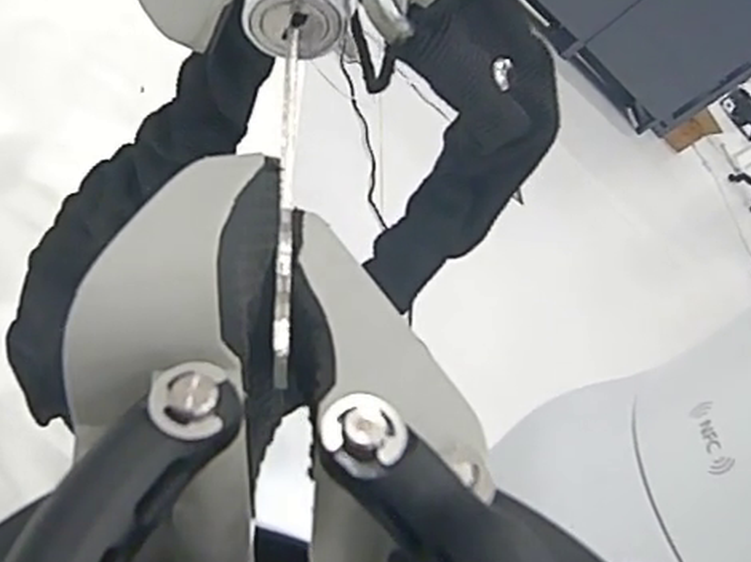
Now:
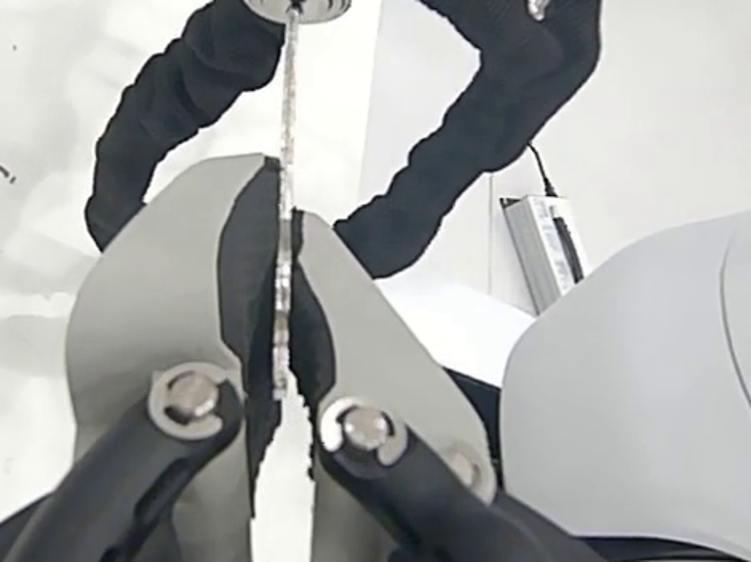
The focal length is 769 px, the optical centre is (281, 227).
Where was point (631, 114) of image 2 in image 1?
[511, 316]
